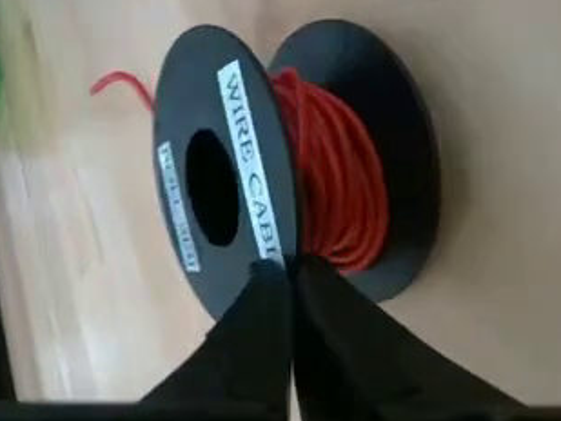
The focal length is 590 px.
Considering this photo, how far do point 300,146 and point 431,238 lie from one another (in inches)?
1.21

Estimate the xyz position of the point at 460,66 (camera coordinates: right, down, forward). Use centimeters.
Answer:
(3.2, -2.6, 10.5)

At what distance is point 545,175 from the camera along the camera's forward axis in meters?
0.095

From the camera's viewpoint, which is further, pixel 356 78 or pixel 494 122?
pixel 356 78

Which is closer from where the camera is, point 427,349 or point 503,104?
point 427,349

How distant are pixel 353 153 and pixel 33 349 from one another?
321 millimetres

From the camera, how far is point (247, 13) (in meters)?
0.153

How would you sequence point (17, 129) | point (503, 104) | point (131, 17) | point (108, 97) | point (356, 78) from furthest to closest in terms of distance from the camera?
point (17, 129) > point (108, 97) > point (131, 17) > point (356, 78) > point (503, 104)

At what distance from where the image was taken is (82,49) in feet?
0.842

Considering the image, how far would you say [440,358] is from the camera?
69mm

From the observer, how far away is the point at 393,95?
0.115 meters

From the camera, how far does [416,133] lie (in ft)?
0.367

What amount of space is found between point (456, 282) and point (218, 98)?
0.182 ft

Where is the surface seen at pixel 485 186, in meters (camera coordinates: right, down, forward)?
(0.035, -0.004, 0.104)

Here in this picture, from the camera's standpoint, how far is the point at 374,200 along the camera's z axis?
4.73 inches

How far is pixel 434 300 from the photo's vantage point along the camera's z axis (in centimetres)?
11.5

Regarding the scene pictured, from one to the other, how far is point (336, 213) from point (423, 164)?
19mm

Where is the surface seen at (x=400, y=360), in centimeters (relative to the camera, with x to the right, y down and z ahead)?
(1.3, 1.7, 6.9)

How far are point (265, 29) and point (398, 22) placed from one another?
0.044 m

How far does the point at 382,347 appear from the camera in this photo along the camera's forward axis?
0.072m

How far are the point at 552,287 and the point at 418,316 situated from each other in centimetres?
2.9

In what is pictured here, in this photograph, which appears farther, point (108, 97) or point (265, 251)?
point (108, 97)

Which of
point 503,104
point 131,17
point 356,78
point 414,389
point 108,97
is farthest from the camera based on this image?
point 108,97
